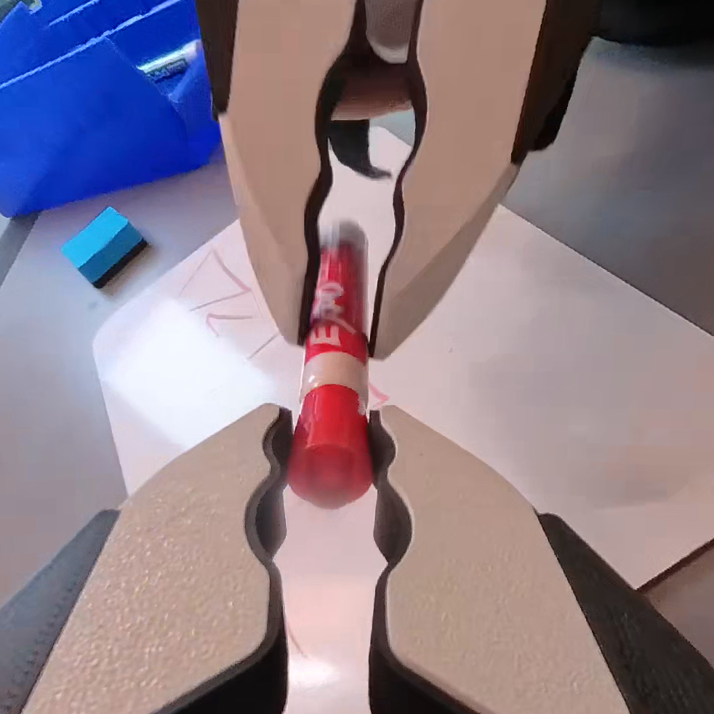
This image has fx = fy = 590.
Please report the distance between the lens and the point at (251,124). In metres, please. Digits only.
0.148
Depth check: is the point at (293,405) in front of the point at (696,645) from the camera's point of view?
No.
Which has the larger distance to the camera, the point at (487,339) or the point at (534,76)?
point at (487,339)
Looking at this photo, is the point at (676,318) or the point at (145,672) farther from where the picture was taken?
point at (676,318)
